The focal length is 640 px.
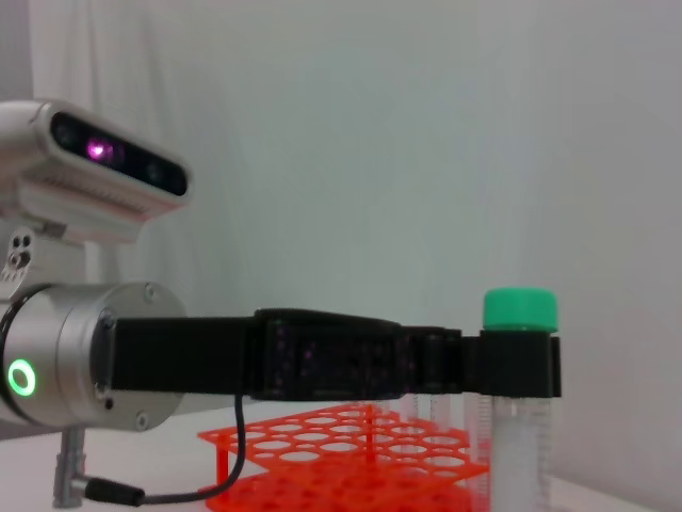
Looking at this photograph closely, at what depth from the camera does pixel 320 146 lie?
822 mm

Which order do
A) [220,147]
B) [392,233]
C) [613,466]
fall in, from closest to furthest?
[613,466] < [392,233] < [220,147]

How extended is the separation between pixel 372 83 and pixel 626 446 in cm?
46.2

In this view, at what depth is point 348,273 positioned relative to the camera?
0.776 meters

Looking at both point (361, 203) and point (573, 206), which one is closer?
point (573, 206)

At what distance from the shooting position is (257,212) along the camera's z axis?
0.937 m

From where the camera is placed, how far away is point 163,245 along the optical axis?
1.177m

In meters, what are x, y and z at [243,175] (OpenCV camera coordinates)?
(-0.157, -0.123, 0.968)

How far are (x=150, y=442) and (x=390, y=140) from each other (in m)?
0.410

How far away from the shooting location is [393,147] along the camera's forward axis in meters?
0.718

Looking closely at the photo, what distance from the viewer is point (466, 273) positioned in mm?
638

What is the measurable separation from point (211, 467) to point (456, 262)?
303 millimetres

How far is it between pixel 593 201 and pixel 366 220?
0.284 metres

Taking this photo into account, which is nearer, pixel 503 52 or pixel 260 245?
pixel 503 52

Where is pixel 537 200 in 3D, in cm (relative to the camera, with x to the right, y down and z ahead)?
(16.8, -5.1, 57.6)

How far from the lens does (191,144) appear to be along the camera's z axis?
3.606ft

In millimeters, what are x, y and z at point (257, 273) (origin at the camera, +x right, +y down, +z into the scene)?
(-132, 23, 936)

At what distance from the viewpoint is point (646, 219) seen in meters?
0.500

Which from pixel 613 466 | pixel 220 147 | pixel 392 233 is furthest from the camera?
pixel 220 147

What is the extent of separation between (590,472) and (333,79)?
1.729ft

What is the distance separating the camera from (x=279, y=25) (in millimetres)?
894

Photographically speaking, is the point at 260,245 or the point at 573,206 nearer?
the point at 573,206

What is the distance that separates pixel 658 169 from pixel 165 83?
3.022ft
